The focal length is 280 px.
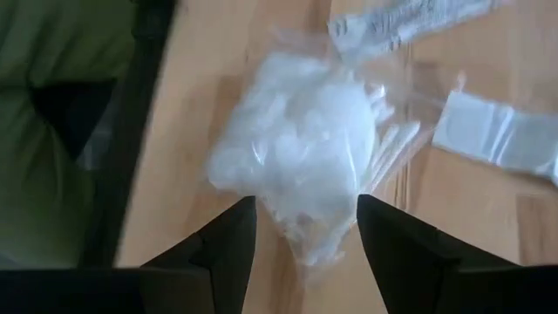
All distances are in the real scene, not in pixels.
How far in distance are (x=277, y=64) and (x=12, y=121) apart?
20.6cm

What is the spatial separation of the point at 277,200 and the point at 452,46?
11.6cm

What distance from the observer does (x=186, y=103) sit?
0.156 metres

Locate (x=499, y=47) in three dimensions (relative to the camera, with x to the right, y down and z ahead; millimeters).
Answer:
(105, -54, 137)

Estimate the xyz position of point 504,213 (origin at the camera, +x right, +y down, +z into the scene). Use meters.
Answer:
(0.094, 0.024, 0.119)

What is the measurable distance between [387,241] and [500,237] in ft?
0.233

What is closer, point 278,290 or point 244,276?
point 244,276

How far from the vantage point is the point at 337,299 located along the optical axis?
0.396 feet

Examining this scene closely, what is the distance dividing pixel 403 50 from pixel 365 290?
117 millimetres

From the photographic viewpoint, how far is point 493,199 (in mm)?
121

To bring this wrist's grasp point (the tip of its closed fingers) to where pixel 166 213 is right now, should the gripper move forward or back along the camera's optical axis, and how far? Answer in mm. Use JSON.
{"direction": "forward", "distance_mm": 33}

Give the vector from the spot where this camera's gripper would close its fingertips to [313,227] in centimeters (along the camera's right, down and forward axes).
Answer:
(0.1, 1.0, 0.5)

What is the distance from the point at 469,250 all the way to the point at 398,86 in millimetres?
96

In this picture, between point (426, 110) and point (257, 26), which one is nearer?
point (426, 110)

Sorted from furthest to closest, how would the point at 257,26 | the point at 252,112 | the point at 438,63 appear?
the point at 257,26
the point at 438,63
the point at 252,112

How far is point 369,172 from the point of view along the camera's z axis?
124mm

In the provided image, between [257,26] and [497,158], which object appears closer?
[497,158]

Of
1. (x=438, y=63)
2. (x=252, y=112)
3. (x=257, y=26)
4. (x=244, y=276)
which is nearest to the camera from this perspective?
(x=244, y=276)

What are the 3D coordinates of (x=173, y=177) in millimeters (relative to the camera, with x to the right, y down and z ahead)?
(-58, 10, 146)

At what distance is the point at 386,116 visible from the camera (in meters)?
0.134

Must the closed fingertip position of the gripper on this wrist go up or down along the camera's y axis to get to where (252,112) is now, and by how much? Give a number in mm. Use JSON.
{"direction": "up", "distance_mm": 37}

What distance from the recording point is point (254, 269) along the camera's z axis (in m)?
0.129

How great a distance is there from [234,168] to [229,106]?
0.165ft

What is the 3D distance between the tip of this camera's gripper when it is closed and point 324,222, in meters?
0.010

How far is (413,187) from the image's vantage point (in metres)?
0.127

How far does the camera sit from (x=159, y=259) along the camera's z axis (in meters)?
0.061

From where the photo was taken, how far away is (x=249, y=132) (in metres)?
0.112
